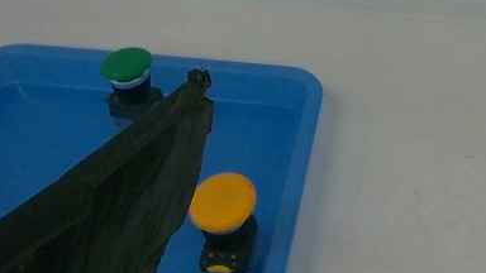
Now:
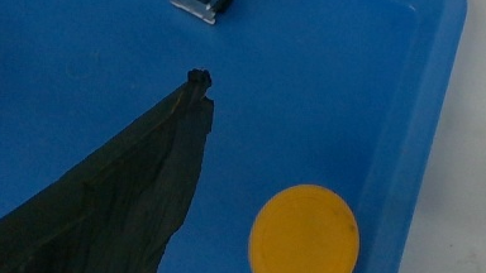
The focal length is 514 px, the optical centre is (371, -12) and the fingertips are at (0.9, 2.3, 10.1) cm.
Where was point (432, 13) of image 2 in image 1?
[299, 102]
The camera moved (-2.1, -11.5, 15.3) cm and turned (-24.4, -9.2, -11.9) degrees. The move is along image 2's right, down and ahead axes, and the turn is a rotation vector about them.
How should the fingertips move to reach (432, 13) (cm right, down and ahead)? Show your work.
Match in image 1: (299, 102)
Lens distortion: small
With the camera's turn undone = (299, 102) rotated by (24.4, 9.2, 11.9) degrees = (384, -128)
Disparity in y = -128 - 13 = -141 px
Pixels from centre = -128 - (-12) = -116 px
Depth = (focal length × move down - pixels from centre × move ahead) / disparity = (514 × (-11.5) - (-116) × 15.3) / (-141) = (-5911 - (-1774.8)) / (-141) = -4136.2 / (-141) = 29.3 cm
Right of the camera = (x - centre x) × depth / focal length = (432 - 371) × 29.3 / 514 = 3.5 cm
Down from the camera = (y - centre y) × depth / focal length = (13 - (-12)) × 29.3 / 514 = 1.4 cm
From the fingertips = (right, down, depth) - fingertips = (3.5, 1.4, 29.3) - (0.9, 2.3, 10.1) = (2.6, -0.9, 19.2) cm
If I closed now, would that point be between the fingertips? no
